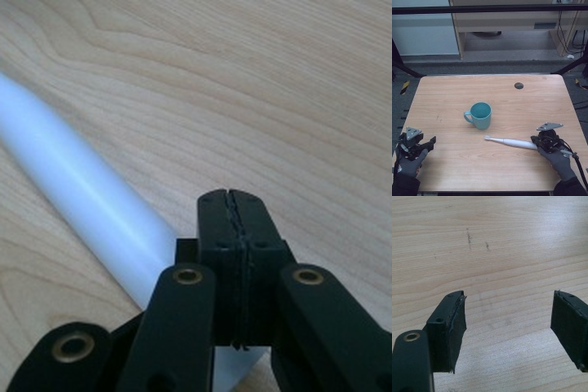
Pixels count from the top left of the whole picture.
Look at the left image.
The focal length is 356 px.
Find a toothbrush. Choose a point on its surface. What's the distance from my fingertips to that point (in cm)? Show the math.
Where the fingertips would meet: at (225, 216), depth ≈ 11.2 cm
Toothbrush: at (72, 185), depth ≈ 13.2 cm
Forward = object depth - fingertip depth = 13.2 - 11.2 = 2.0 cm
Right of the fingertips ≈ -5.5 cm
Down from the fingertips ≈ -1.0 cm
Straight-line distance = √(forward² + right² + down²) = √(2.0² + (-5.5)² + (-1.0)²) = 5.9 cm
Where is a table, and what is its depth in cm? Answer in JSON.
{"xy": [381, 123], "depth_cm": 15.1}
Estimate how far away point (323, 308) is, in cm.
6.1
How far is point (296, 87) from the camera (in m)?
0.16
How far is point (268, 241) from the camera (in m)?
0.08
